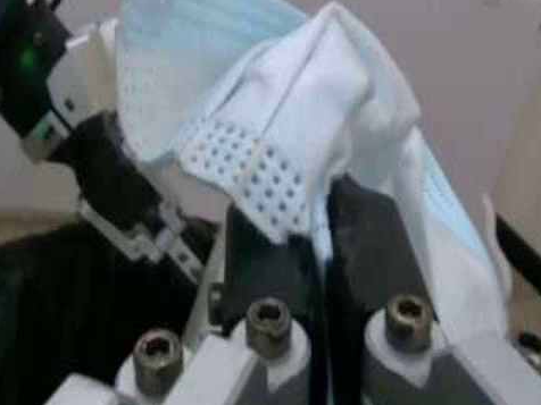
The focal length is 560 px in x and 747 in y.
the spot at pixel x=194, y=260 z distance from camera (mm) = 341
distance between the spot at pixel x=194, y=260 and the spot at pixel x=529, y=110 (mm) = 1027
camera range to the spot at pixel x=529, y=110 (mm) = 1167
the spot at pixel x=36, y=182 vs the spot at pixel x=46, y=73 depth delta (mm) = 523
distance between the spot at pixel x=21, y=2 and the spot at pixel x=36, y=182 (mm) = 580
camera depth of the spot at pixel x=477, y=195 (mm) = 1180
